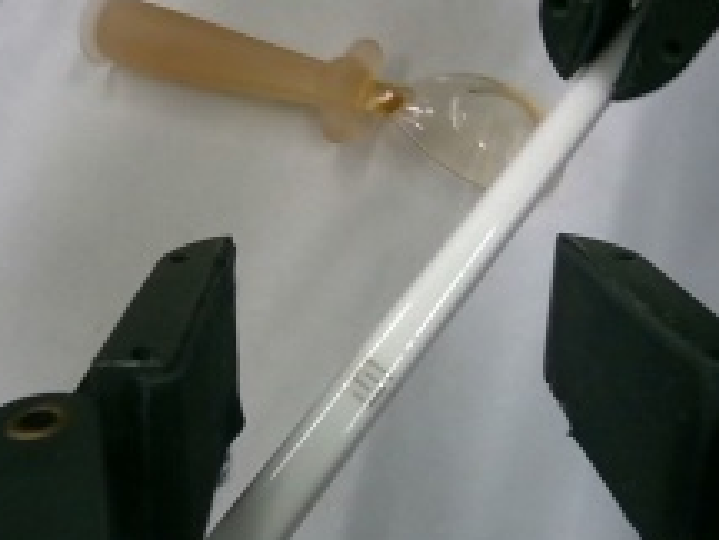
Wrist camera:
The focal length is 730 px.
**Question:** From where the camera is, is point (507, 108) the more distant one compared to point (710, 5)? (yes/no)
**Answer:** yes

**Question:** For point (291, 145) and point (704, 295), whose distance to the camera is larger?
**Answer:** point (291, 145)

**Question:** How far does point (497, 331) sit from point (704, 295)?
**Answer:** 45 mm

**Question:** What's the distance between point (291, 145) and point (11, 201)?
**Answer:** 75 mm

